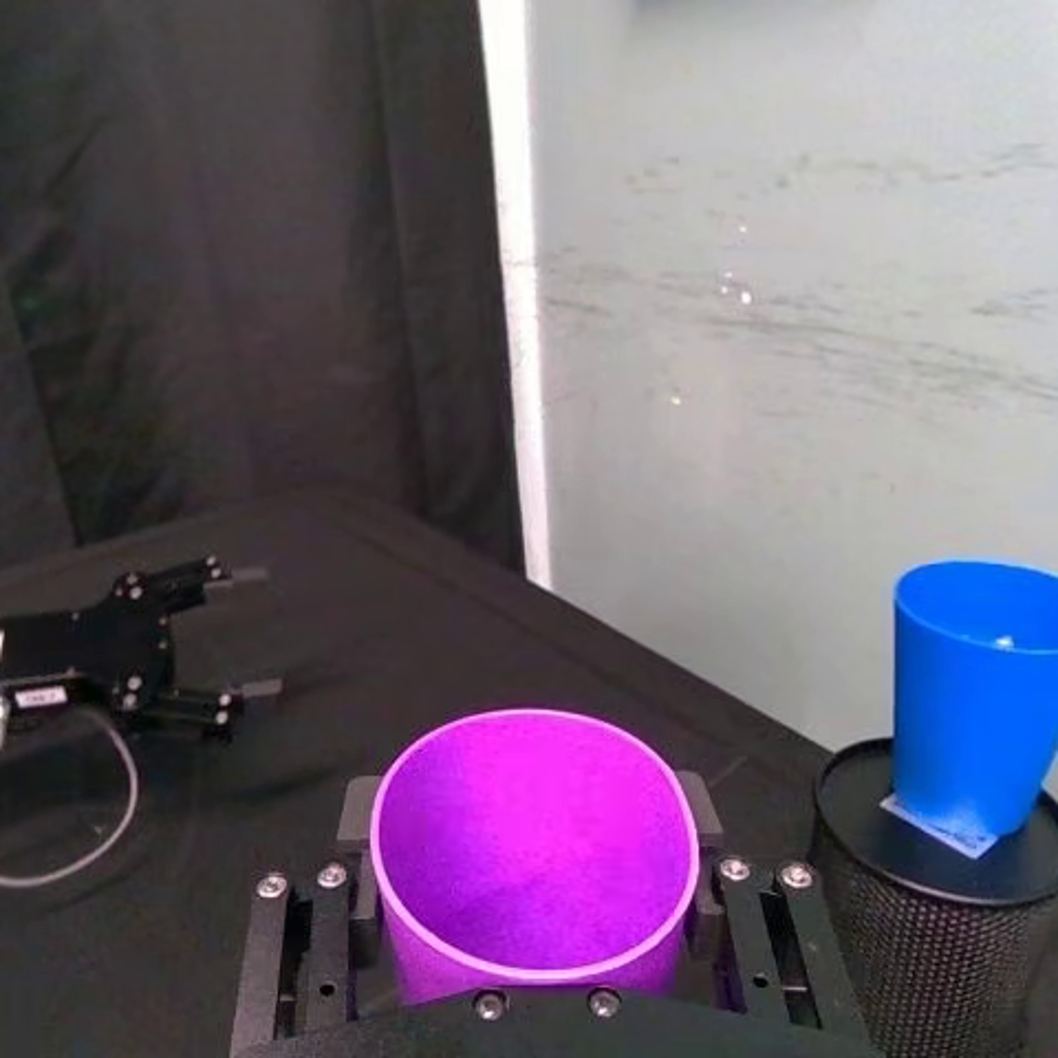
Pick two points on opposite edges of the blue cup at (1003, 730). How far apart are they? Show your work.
Physical size ≈ 9.2 cm
Edges: (1002, 834), (1005, 565)
Apparent size = √((1005 − 1002)² + (834 − 565)²) = 269 px
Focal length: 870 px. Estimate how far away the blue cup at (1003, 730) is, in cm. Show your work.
Distance = focal length × physical size / apparent size = 870 × 9.2 / 269 = 29.8 cm
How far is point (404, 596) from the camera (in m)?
0.694
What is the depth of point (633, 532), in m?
1.009
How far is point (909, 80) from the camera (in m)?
0.600
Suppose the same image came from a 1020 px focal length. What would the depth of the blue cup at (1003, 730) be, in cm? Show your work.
Distance = focal length × physical size / apparent size = 1020 × 9.2 / 269 = 34.9 cm
